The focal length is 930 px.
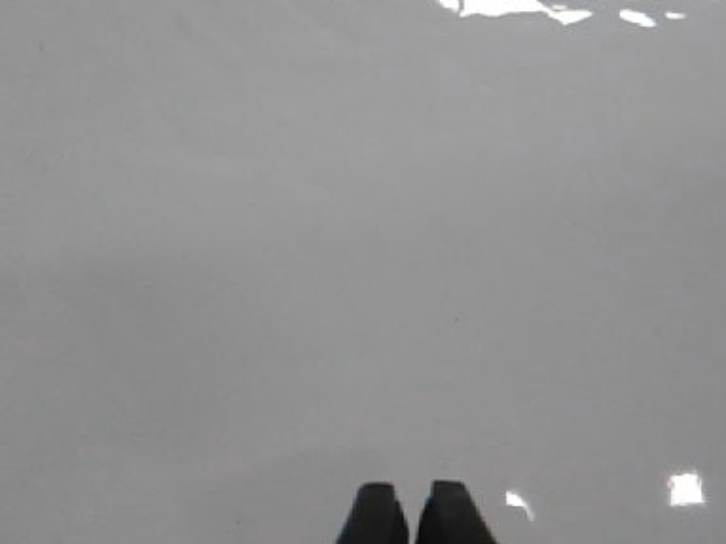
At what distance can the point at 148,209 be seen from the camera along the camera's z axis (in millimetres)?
173

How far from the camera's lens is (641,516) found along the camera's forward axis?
0.156 metres

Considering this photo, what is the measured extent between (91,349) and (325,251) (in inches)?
1.80

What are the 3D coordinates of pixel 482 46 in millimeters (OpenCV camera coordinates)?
(22, -41, 171)

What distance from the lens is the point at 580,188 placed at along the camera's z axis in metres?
0.165

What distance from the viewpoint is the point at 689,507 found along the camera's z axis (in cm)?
15.6

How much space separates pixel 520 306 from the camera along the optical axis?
164 mm

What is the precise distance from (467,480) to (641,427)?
0.032 metres

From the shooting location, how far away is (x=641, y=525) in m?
0.156

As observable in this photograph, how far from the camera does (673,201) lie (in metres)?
0.163

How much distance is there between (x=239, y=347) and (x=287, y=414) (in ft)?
0.048

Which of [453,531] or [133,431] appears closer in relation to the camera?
[453,531]

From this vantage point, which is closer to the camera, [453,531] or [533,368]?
[453,531]

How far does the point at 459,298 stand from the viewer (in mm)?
165

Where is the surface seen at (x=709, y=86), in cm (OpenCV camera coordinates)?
(6.2, -3.3, 16.5)

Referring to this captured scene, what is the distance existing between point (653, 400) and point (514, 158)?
4.9cm

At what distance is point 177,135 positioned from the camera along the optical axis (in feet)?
0.573

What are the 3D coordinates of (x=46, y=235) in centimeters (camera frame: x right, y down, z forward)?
(-5.8, -0.7, 17.5)

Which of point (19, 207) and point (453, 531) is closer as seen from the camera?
point (453, 531)

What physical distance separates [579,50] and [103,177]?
0.297 ft

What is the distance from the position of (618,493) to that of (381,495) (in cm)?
5.8
